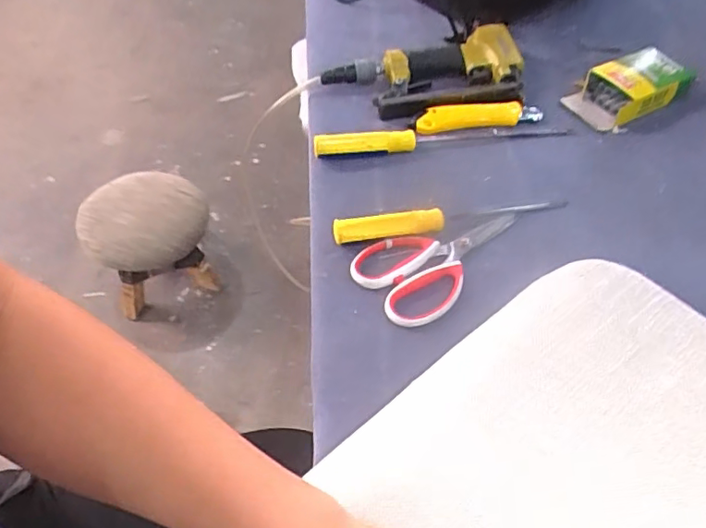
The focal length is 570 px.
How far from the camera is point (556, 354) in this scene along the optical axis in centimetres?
43.1

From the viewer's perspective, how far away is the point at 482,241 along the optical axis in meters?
0.608

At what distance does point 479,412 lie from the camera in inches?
16.21

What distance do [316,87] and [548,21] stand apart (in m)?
0.342

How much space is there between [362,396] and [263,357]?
993 mm

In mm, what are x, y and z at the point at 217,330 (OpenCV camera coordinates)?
(-353, 172, 1488)

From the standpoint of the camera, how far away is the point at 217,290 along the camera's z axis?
1.529 meters

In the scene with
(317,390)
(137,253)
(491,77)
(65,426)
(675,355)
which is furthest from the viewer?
(137,253)

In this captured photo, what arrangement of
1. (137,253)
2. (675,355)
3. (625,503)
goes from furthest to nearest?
(137,253) → (675,355) → (625,503)

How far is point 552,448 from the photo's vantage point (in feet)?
1.280

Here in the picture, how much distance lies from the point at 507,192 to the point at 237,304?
982 millimetres

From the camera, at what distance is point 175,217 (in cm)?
143.4

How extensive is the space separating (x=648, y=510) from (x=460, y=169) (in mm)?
399

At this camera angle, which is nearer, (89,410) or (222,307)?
(89,410)

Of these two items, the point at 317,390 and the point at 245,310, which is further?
the point at 245,310

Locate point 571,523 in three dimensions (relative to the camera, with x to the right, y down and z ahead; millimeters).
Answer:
(139, 166, 364)

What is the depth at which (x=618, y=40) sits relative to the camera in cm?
83.0

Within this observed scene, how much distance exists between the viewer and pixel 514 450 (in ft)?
1.280

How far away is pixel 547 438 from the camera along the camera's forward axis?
39.4 cm

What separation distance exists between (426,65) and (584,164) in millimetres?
236

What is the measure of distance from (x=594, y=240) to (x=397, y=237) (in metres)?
0.214

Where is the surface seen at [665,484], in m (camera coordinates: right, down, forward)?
(0.205, 0.144, 0.374)

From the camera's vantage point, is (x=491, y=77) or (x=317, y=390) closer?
(x=317, y=390)
